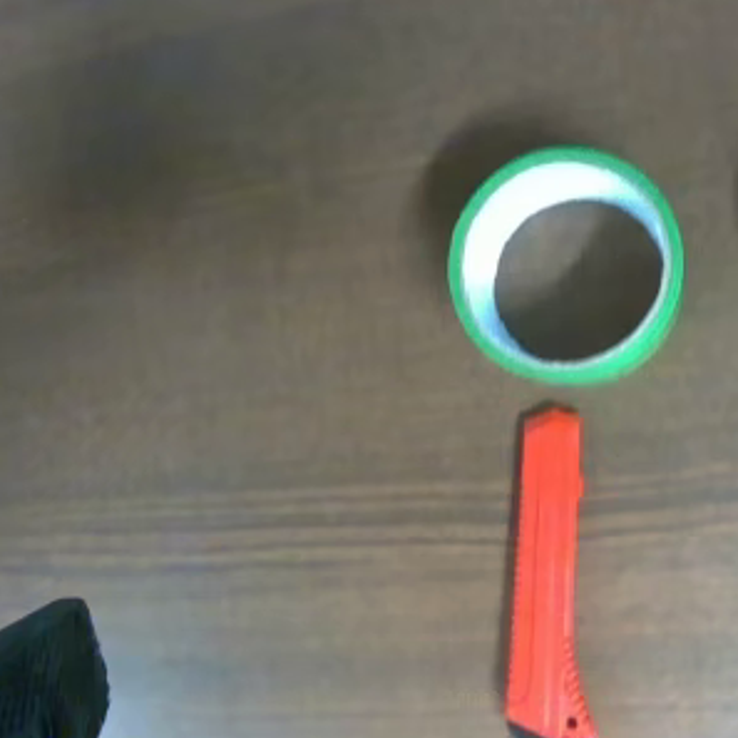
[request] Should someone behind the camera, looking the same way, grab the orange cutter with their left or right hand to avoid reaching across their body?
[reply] Right.
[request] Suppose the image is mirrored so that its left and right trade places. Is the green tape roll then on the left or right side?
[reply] Left.
